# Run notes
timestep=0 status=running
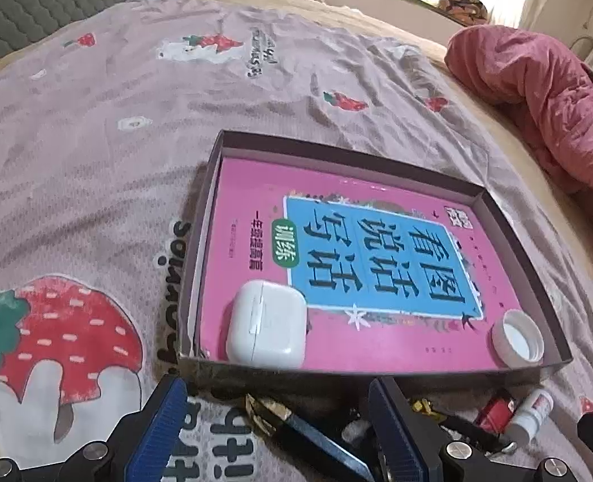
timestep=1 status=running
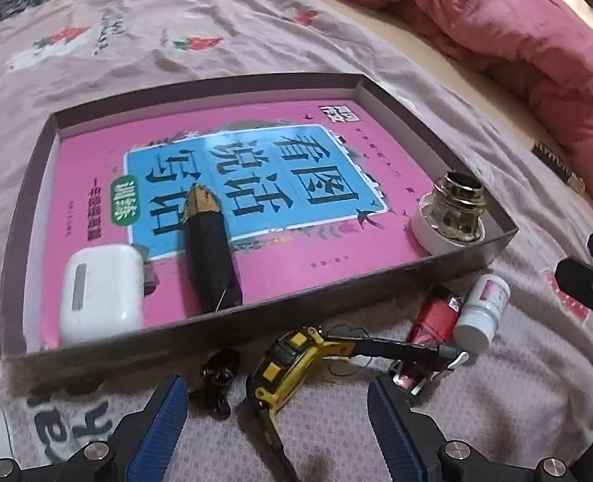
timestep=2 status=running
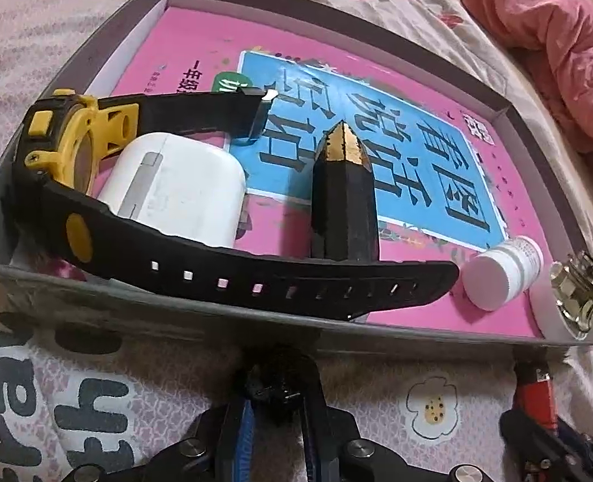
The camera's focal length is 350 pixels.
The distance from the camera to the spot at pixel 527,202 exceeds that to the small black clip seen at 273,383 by 13 centimetres.
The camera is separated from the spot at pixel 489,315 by 15 centimetres.
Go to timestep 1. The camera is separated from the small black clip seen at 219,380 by 15 centimetres.
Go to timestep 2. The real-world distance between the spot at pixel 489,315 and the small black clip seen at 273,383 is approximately 11 centimetres.
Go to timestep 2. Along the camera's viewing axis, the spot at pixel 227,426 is 8 centimetres out.
